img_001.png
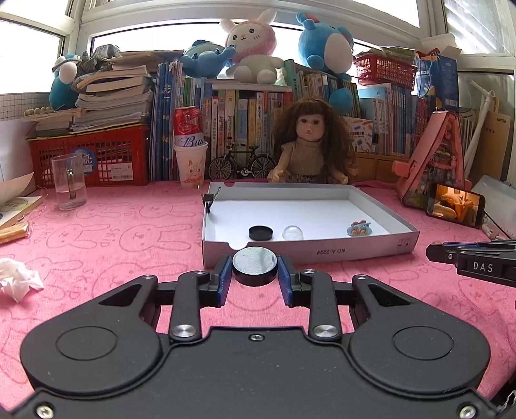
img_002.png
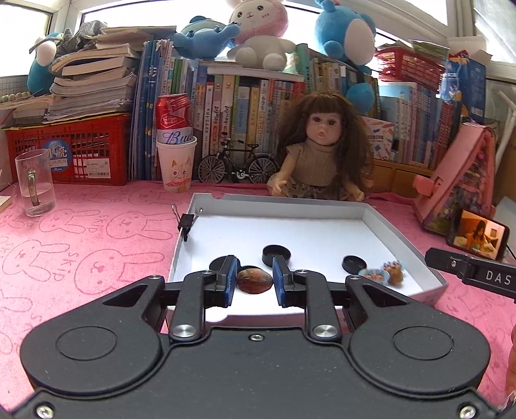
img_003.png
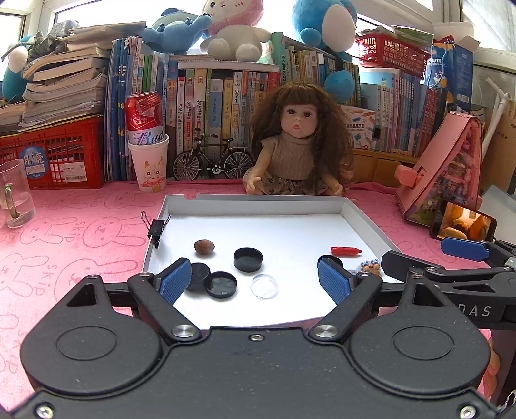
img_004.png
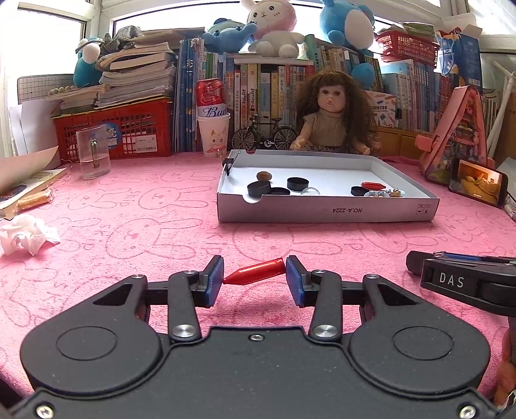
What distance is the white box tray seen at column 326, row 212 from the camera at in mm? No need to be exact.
Around 268 mm.

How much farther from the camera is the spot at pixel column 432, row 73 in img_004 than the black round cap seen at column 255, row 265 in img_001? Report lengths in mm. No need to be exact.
418 mm.

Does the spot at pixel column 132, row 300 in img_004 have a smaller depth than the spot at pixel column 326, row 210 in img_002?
Yes.

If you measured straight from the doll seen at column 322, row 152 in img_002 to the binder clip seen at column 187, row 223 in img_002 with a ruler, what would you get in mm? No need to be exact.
Around 288 mm.

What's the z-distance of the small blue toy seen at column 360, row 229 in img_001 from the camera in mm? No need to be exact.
Around 348 mm.

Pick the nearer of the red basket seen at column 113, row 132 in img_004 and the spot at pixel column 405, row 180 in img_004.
The spot at pixel column 405, row 180 in img_004.

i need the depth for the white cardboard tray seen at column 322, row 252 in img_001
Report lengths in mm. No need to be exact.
Around 273 mm.

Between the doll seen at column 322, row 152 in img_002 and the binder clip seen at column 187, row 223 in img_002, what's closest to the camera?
The binder clip.

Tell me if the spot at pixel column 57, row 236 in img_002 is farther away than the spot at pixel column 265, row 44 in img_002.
No.

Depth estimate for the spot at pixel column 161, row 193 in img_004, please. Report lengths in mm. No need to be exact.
Around 350 mm.

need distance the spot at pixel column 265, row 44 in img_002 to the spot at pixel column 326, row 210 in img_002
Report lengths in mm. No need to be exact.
Around 405 mm.

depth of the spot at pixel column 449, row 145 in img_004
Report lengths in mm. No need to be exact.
Around 414 mm.

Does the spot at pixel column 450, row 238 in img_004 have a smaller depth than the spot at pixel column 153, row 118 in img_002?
Yes.

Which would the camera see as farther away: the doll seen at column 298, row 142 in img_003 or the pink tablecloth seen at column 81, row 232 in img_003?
The doll.

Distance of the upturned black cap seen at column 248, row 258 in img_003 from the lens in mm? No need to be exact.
Around 281 mm.

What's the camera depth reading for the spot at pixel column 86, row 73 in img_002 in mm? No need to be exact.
Around 344 mm.

